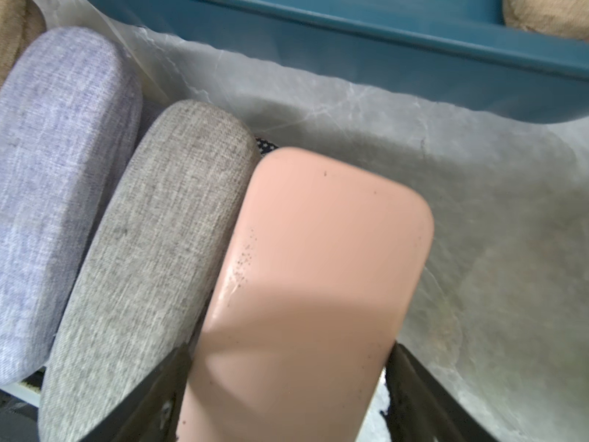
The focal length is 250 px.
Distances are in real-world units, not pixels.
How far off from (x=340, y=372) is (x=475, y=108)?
0.484 feet

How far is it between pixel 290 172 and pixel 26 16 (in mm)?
148

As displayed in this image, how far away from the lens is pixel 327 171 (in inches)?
3.53

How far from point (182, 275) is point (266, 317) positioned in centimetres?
3.7

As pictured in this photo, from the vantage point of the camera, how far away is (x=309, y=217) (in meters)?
0.090

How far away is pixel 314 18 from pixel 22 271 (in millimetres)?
149

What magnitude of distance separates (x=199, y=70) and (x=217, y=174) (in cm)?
11.1

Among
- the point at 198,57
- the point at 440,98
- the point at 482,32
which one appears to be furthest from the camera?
the point at 198,57

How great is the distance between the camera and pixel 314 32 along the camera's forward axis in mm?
105

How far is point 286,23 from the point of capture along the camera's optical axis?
10.5cm

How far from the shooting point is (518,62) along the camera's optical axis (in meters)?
0.088

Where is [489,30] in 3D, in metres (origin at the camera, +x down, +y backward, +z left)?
(-0.058, -0.085, -0.064)

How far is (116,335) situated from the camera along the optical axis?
0.091 meters

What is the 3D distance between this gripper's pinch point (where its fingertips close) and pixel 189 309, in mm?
41

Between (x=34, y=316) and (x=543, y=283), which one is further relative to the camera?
(x=543, y=283)

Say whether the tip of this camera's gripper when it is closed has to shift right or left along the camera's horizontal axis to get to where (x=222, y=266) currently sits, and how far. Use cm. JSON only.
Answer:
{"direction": "left", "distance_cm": 2.5}

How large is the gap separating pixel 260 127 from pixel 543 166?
0.170 m

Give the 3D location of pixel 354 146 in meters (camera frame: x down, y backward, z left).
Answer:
(-0.044, -0.160, -0.038)

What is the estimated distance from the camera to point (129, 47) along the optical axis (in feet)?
0.564

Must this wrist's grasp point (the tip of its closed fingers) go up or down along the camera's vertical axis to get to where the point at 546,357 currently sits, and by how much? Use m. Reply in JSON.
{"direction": "down", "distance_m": 0.022}

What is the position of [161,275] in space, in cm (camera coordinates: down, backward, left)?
(2.0, -9.4, 5.2)

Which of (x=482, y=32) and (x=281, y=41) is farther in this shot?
(x=281, y=41)

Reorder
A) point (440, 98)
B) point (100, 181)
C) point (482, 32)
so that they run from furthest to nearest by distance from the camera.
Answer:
point (440, 98) → point (100, 181) → point (482, 32)

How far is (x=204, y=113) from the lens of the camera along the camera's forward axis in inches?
4.04

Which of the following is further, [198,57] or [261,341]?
[198,57]

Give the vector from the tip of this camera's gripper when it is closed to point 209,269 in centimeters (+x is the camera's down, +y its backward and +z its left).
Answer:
(-3.2, -0.3, 2.9)

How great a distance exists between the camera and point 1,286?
96 mm
